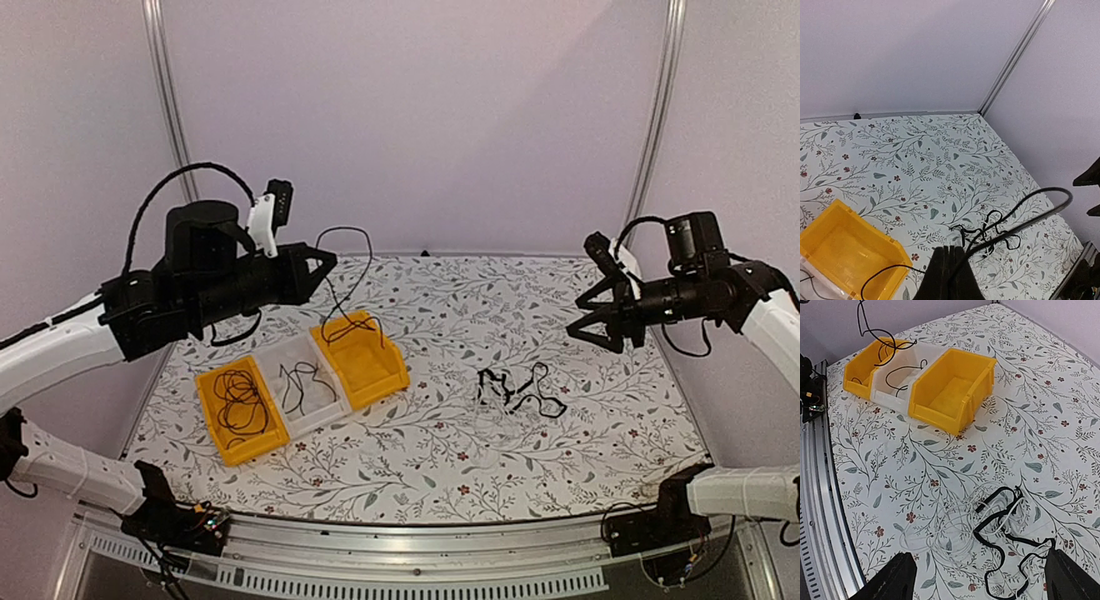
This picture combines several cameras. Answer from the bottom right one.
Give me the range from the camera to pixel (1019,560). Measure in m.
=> 0.307 m
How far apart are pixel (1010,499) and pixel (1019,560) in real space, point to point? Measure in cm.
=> 10.3 cm
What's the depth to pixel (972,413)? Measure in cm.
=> 43.1 cm
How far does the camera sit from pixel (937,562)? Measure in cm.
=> 32.7 cm
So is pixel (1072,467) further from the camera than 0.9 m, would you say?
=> No
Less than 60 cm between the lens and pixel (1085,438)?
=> Yes
